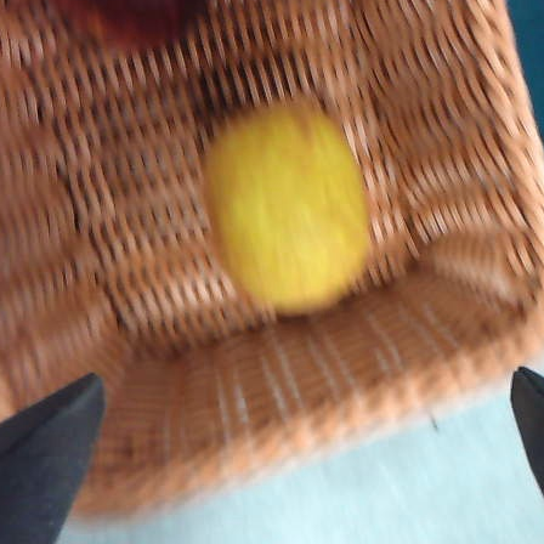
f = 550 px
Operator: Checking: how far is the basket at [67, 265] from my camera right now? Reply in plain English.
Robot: That's 206 mm.
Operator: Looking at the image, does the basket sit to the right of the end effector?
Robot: No.
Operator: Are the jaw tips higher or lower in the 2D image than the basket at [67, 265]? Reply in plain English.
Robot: In the 2D image, the jaw tips appear lower than the basket at [67, 265].
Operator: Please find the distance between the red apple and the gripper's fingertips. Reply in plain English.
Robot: It's 129 mm.
